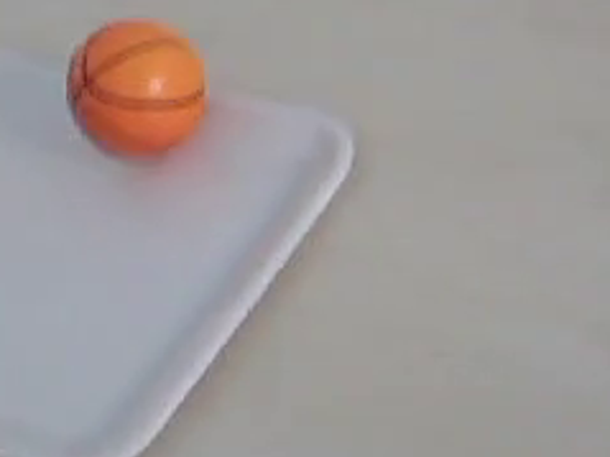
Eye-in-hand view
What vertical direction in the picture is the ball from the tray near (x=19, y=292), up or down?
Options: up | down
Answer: up
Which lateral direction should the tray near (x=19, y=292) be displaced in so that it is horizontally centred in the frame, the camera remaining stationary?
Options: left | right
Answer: right
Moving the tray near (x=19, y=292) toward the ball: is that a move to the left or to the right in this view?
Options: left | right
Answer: right
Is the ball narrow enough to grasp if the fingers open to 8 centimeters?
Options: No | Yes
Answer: Yes
